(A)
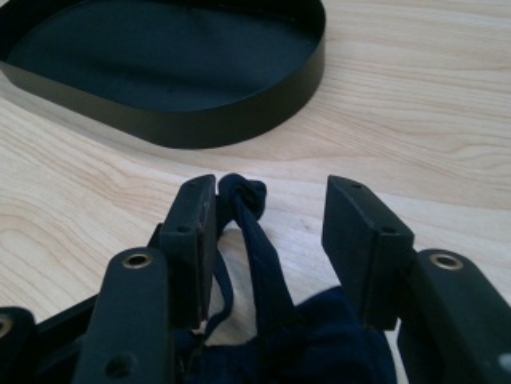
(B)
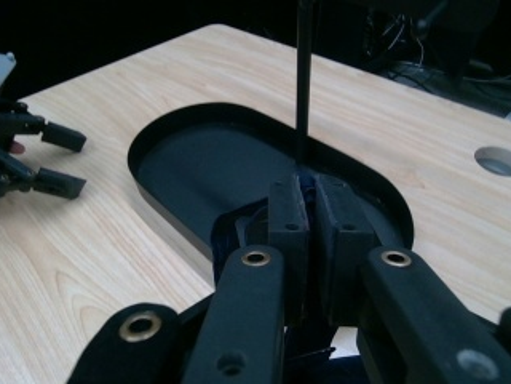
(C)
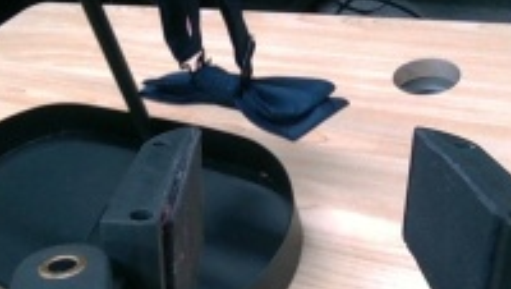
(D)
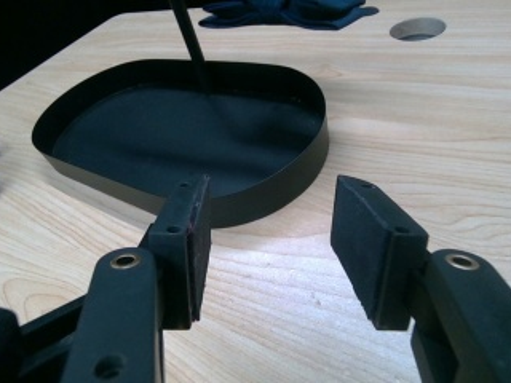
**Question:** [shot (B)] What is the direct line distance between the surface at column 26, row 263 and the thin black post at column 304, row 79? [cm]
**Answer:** 28.1 centimeters.

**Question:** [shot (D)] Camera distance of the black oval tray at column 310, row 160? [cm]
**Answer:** 22.0 centimeters.

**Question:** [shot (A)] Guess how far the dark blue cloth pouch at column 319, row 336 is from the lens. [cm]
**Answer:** 11.5 centimeters.

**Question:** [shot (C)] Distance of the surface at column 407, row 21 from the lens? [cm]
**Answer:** 49.1 centimeters.

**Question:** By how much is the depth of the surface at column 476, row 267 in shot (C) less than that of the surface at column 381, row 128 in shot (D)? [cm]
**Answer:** 17.7 centimeters.

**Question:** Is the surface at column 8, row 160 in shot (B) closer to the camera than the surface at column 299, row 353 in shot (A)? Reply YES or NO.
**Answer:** NO.

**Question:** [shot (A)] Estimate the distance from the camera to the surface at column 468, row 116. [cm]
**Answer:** 19.2 centimeters.

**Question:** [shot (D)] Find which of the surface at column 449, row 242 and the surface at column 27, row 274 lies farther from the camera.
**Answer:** The surface at column 27, row 274.

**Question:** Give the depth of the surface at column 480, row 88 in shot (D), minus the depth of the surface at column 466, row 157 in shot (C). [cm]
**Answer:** 17.1 centimeters.

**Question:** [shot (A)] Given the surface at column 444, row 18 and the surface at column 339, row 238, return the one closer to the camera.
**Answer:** The surface at column 339, row 238.

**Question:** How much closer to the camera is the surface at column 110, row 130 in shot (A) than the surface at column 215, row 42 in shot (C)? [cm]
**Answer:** 31.6 centimeters.

